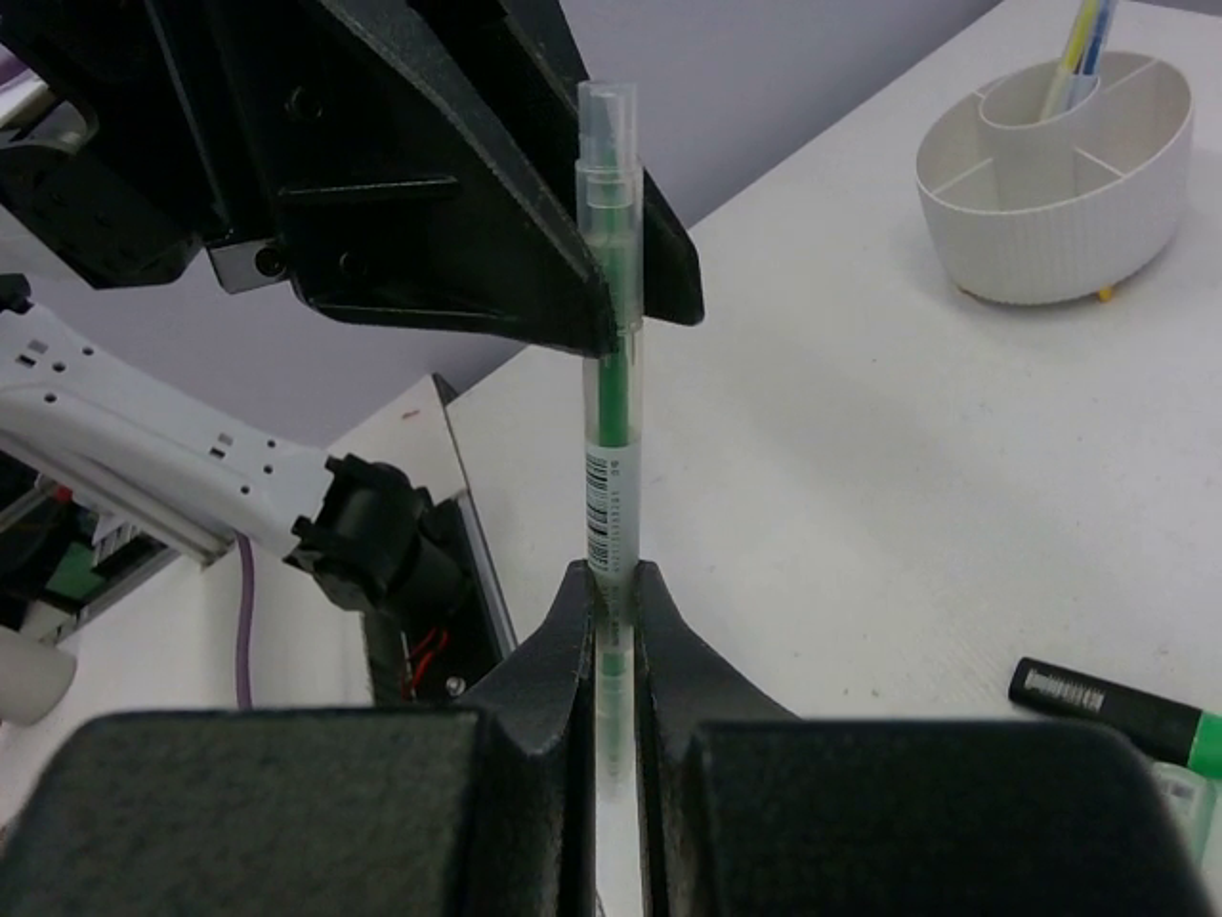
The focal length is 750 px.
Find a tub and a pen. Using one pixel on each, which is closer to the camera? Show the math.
Tub: pixel (1041, 237), depth: about 42.8 cm
Pen: pixel (608, 383), depth: about 11.5 cm
Comparison: 11.5 < 42.8
Closer: pen
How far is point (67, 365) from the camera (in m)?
0.412
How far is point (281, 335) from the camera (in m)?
0.714
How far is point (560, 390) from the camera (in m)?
0.686
